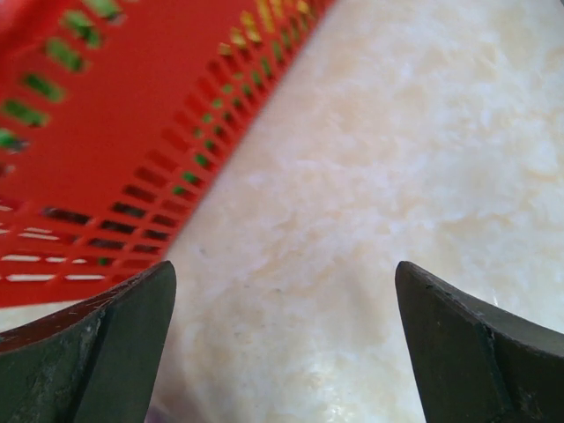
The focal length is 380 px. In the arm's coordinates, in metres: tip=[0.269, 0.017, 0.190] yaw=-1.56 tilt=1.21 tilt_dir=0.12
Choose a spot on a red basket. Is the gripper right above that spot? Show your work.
Red basket: at (93, 97)
Going straight down, the gripper lands at: (349, 306)
Offset right in the picture: about -0.107 m
Offset up in the picture: about 0.095 m
Picture right, in the arm's axes = (cos(yaw), sin(yaw)) = (cos(-1.56), sin(-1.56)) = (0.011, -1.000)
Picture up, in the arm's axes = (-sin(yaw), cos(yaw)) = (1.000, 0.011)
Move = offset right * picture right + offset up * picture up = -0.107 * (0.011, -1.000) + 0.095 * (1.000, 0.011) = (0.094, 0.108) m
Target = tip + move = (0.269, 0.017) + (0.094, 0.108) = (0.363, 0.125) m
Length of the move = sqrt(0.094^2 + 0.108^2) = 0.143 m
Lined up (within 0.02 m)? 0.143 >= 0.02, so no
